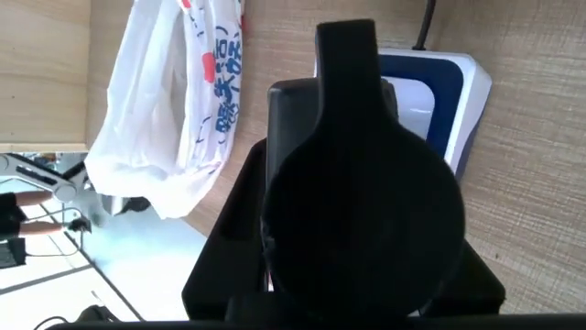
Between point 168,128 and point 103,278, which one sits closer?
point 168,128

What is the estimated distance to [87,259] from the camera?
2538 millimetres

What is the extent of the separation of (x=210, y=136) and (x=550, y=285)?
11.37 inches

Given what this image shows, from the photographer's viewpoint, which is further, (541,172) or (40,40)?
(40,40)

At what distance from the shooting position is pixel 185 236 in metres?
1.69

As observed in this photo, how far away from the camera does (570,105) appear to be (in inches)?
6.73

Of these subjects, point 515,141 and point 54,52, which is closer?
point 515,141

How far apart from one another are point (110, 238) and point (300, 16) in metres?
2.52

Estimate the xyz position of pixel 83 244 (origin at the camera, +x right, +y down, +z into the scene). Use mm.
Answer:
(-1814, 697, 2593)

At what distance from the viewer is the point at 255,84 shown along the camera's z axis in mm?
323

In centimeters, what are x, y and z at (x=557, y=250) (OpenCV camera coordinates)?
(15.8, 5.1, 17.6)

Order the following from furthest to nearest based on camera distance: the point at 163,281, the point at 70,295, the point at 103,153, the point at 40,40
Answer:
the point at 70,295 → the point at 163,281 → the point at 40,40 → the point at 103,153

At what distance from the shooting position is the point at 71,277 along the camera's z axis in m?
2.38

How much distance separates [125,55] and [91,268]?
275.0 cm

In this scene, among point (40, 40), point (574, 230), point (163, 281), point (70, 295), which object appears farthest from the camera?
point (70, 295)

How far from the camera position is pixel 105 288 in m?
2.31

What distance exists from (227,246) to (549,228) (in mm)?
200

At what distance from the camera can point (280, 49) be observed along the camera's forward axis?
0.983 ft

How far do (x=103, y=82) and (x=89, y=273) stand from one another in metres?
2.50

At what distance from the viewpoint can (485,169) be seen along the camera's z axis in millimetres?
197

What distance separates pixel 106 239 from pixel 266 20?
2560mm

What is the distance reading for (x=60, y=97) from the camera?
56.6 cm

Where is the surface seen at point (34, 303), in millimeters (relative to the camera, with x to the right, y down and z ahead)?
(-1874, 1016, 2167)
